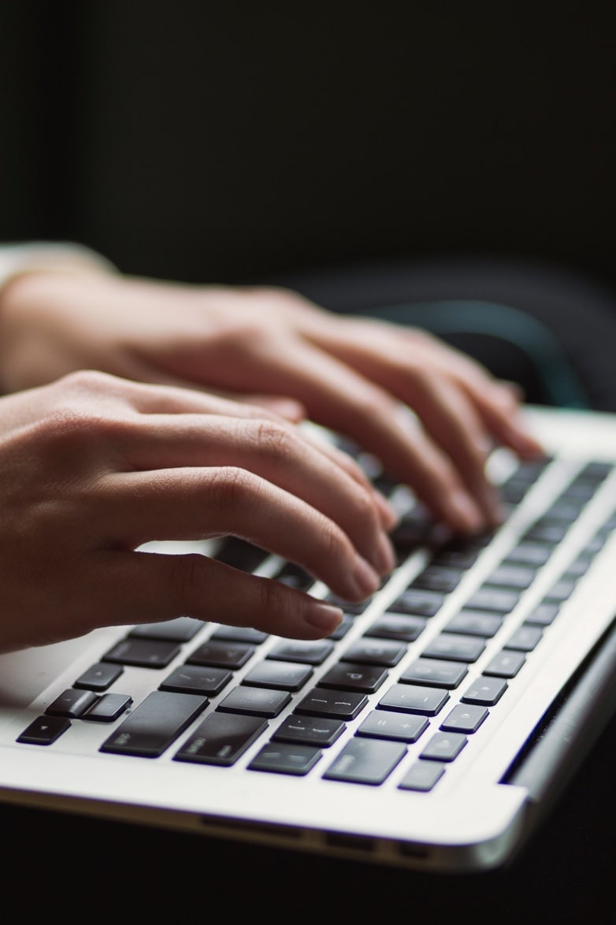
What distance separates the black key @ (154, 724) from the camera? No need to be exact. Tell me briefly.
Roughly 395 millimetres.

